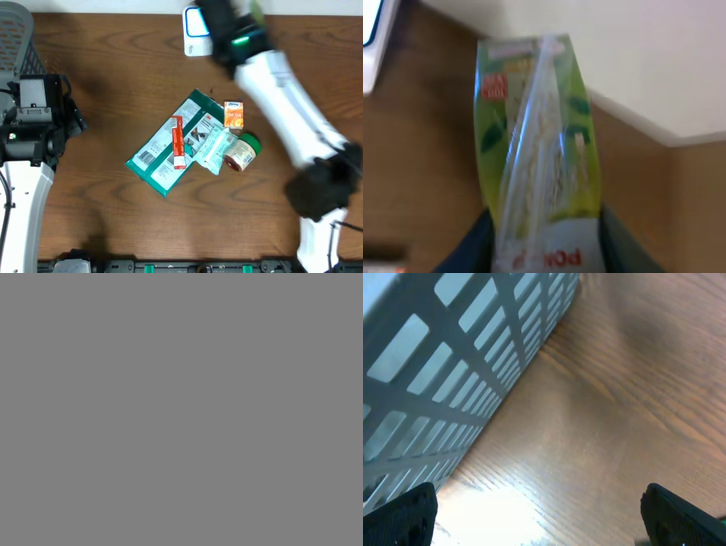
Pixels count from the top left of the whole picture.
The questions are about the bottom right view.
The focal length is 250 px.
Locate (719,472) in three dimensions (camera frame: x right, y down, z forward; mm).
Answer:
(207, 74, 294)

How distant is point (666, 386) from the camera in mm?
314

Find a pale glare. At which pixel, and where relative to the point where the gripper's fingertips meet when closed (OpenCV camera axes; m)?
(498,505), offset (-0.054, 0.084, 0.204)

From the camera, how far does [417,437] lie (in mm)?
159

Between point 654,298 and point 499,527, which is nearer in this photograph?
point 499,527

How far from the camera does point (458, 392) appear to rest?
17.2 centimetres

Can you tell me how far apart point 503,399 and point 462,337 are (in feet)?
0.614

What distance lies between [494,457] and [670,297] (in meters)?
0.314

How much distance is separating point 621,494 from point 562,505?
0.234 feet

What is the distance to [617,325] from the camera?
13.01 inches

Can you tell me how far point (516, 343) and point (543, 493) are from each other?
180mm

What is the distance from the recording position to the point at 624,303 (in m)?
0.335

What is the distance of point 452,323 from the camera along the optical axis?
0.119 metres

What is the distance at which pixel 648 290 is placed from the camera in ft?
1.104

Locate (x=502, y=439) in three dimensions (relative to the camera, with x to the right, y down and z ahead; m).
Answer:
(-0.054, 0.039, 0.312)

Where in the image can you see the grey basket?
(406, 387)

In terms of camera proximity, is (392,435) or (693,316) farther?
(693,316)

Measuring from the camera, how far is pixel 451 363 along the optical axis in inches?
5.58

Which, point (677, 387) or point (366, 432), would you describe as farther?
point (677, 387)
